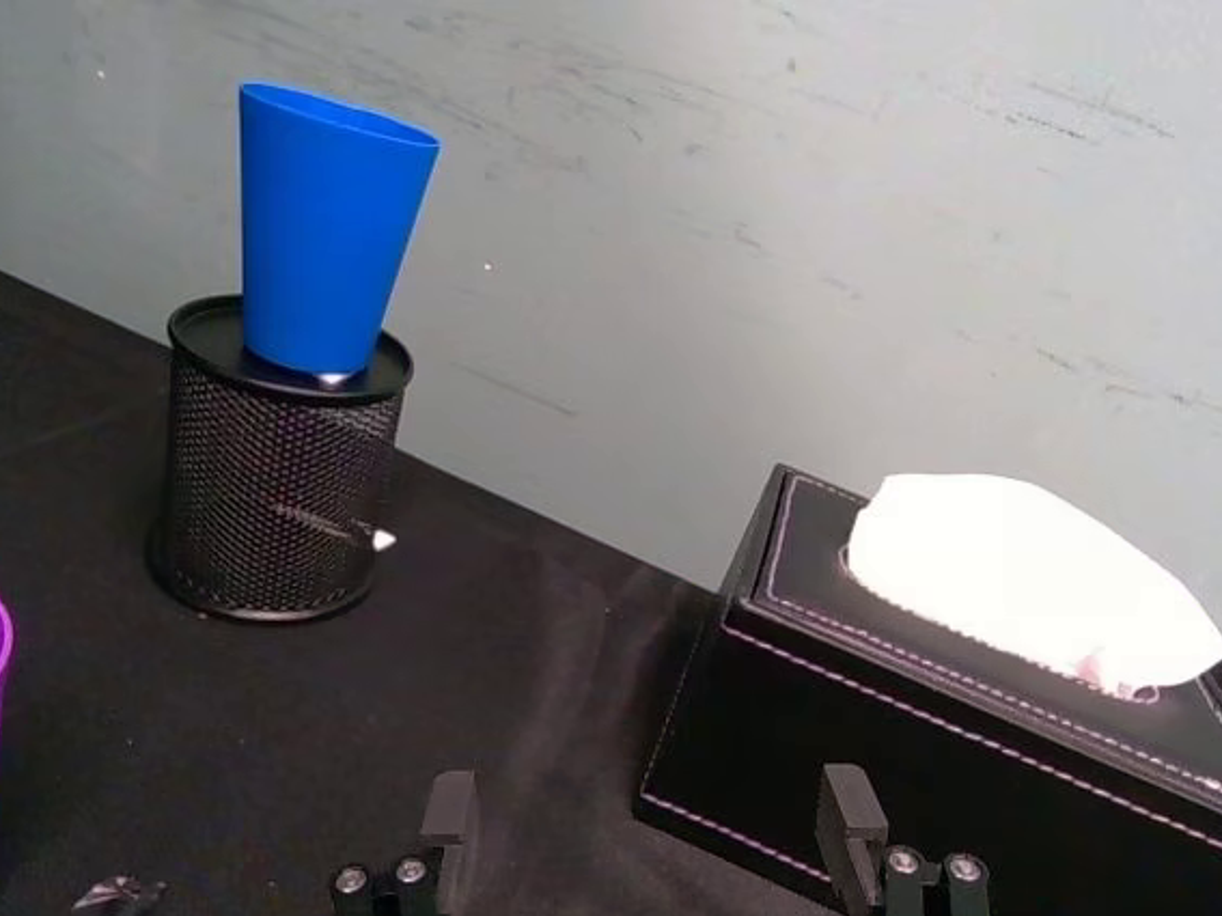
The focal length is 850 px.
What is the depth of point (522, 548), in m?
0.418
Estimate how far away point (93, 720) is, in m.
0.256
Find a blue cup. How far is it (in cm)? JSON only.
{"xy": [337, 173], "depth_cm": 25.2}
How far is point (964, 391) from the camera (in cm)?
60.7
